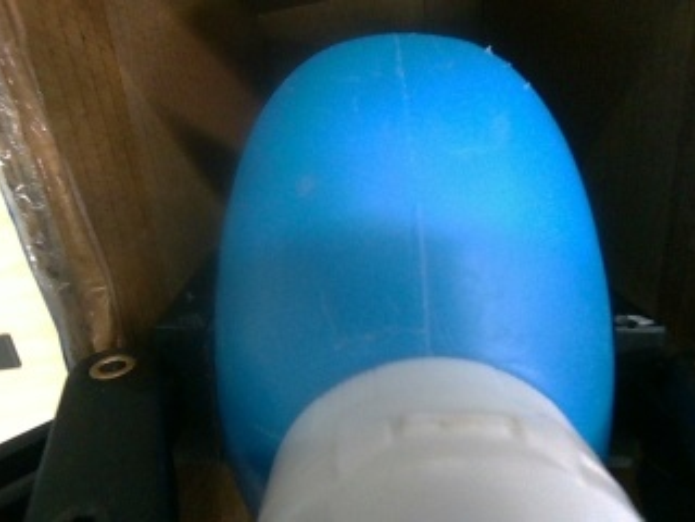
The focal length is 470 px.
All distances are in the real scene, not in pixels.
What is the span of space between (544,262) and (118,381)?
0.064 metres

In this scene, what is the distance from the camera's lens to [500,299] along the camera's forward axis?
6.6 centimetres

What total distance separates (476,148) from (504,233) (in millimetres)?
13

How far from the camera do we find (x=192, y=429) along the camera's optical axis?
0.266 ft

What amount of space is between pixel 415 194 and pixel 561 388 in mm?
35

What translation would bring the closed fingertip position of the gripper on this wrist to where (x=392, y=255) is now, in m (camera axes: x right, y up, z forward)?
(-0.002, 0.007, -0.048)

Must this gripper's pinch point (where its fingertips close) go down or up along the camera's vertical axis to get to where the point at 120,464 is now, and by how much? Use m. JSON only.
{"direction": "down", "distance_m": 0.018}

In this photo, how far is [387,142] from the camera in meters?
0.067

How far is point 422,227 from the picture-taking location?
6.5 centimetres

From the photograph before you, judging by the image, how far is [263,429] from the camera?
0.070 m

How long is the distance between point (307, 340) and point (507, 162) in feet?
0.126

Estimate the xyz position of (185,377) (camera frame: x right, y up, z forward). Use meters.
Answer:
(-0.027, -0.020, 0.079)

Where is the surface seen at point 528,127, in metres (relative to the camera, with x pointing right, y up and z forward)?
(0.027, 0.020, 0.070)

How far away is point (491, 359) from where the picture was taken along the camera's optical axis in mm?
65

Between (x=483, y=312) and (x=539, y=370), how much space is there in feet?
0.040

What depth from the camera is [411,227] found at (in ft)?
0.214

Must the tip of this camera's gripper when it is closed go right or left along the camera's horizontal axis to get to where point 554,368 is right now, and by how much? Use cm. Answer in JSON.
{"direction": "right", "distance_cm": 2.2}

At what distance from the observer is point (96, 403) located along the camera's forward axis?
65mm

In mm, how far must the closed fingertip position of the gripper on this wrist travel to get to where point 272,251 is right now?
48

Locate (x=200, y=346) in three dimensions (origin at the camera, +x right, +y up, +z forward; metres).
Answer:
(-0.024, -0.014, 0.078)

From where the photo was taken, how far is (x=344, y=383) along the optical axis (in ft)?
0.214
